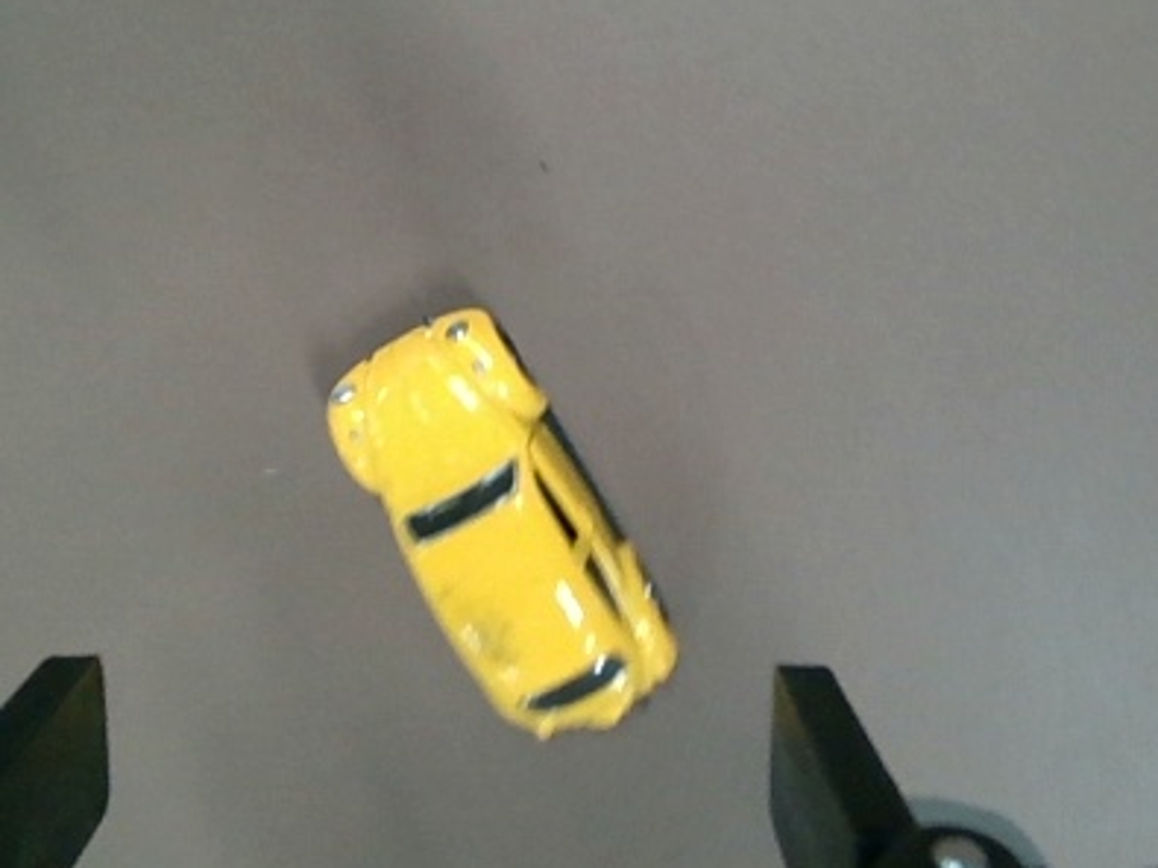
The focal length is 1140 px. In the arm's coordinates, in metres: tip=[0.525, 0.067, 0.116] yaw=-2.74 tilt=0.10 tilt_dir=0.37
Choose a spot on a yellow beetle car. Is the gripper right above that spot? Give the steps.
Yellow beetle car: at (520, 555)
Spot straight below the gripper: (505, 509)
Offset right in the picture ~ 0.003 m
Offset up in the picture ~ -0.010 m
Picture right, in the arm's axes = (cos(yaw), sin(yaw)) = (cos(-2.74), sin(-2.74)) = (-0.920, -0.391)
Picture up, in the arm's axes = (-sin(yaw), cos(yaw)) = (0.391, -0.920)
Move = offset right * picture right + offset up * picture up = 0.003 * (-0.920, -0.391) + (-0.010) * (0.391, -0.920) = (-0.007, 0.008) m
New position = tip + move = (0.525, 0.067) + (-0.007, 0.008) = (0.518, 0.075) m
Length of the move = sqrt((-0.007)**2 + 0.008**2) = 0.011 m
Lined up (within 0.02 m)? 0.011 < 0.02, so yes
